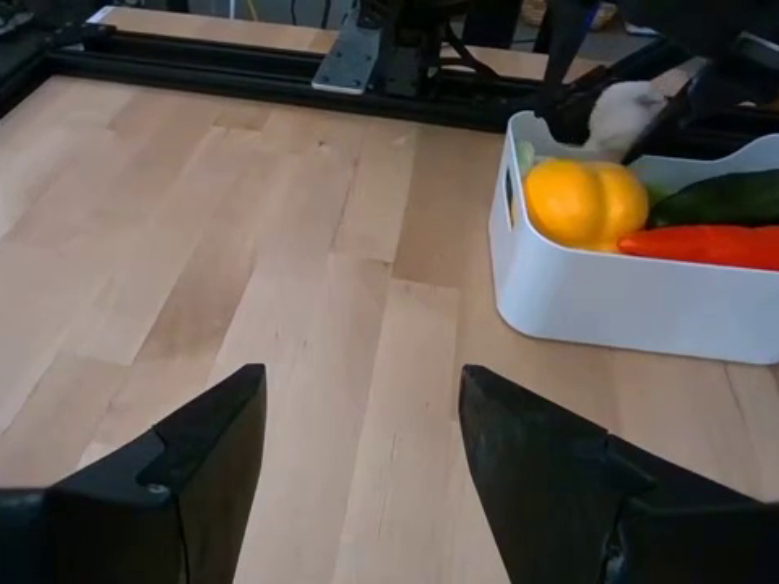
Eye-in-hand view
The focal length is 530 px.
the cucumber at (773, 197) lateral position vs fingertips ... 23 cm right
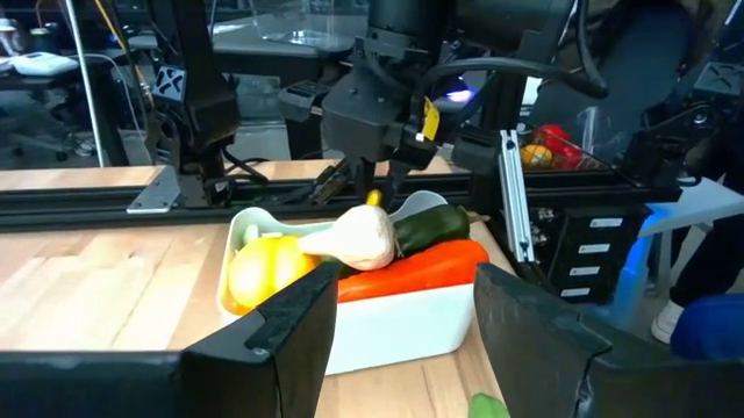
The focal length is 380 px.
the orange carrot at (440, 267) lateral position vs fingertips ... 3 cm right
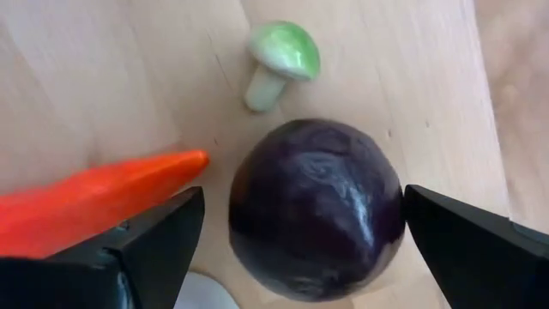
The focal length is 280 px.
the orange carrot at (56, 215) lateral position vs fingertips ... 9 cm left
